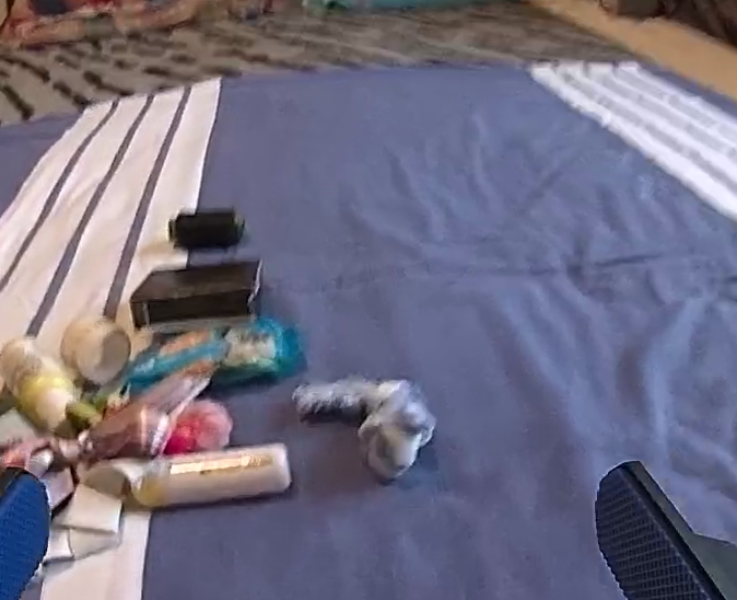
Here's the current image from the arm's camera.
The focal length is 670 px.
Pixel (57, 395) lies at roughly 0.31 m from the camera.
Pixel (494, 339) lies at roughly 0.37 m from the camera.
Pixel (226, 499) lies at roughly 0.27 m from the camera.
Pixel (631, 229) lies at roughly 0.51 m from the camera.
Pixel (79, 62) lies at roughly 1.23 m from the camera.
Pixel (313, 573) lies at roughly 0.24 m from the camera.
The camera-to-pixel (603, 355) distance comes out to 0.36 m.
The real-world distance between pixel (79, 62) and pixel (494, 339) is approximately 1.20 m.
